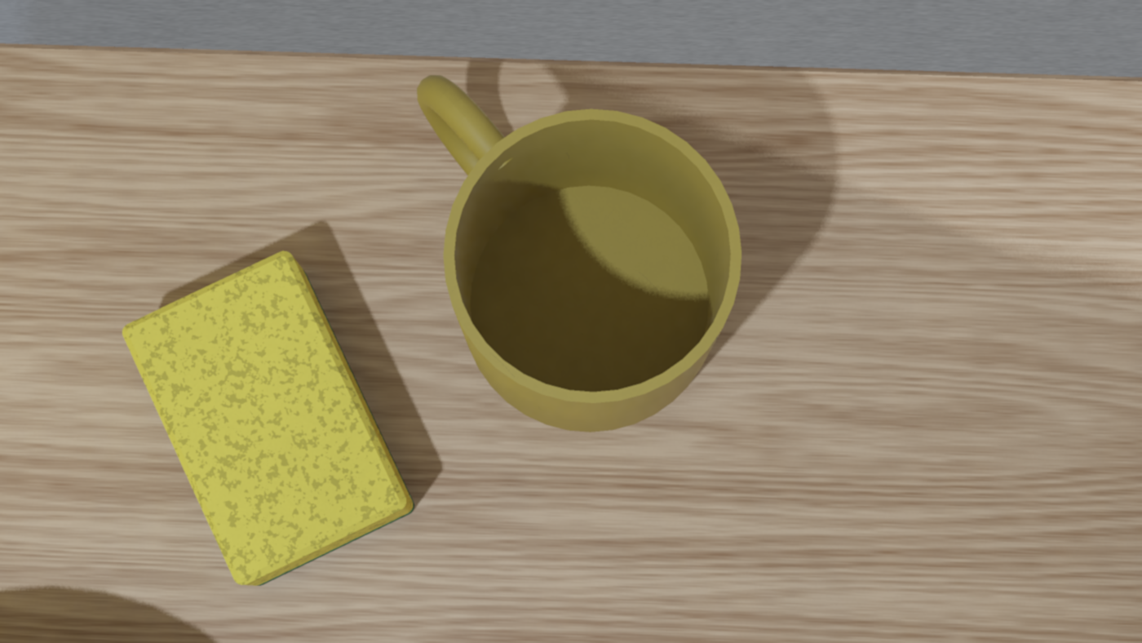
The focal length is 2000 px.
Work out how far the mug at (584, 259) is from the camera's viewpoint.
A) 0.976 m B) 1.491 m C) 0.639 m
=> C
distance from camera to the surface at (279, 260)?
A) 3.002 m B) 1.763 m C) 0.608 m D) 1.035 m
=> C
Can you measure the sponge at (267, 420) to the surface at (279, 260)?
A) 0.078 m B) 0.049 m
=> B
